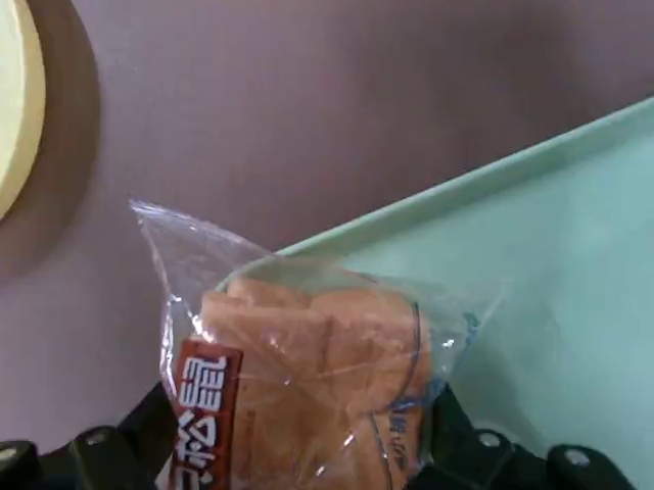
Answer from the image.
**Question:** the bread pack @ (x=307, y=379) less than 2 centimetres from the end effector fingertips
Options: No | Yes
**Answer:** No

